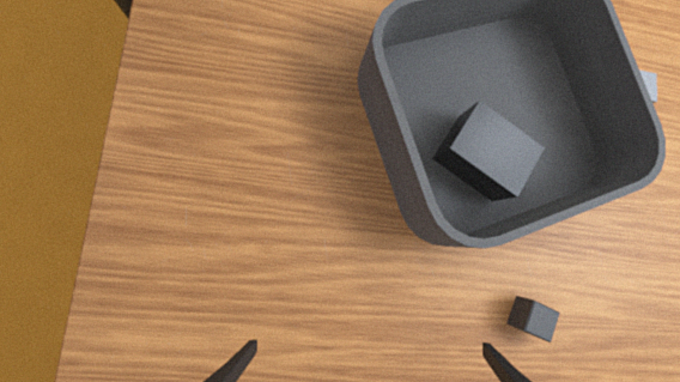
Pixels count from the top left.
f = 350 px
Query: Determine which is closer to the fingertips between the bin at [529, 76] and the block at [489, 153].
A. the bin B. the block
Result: B.
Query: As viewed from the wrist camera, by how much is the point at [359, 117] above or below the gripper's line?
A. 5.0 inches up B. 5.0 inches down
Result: A.
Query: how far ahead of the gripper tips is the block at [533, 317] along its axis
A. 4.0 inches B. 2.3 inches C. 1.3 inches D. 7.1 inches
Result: D.
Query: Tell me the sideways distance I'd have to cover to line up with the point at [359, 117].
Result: 0.4 inches to the left.
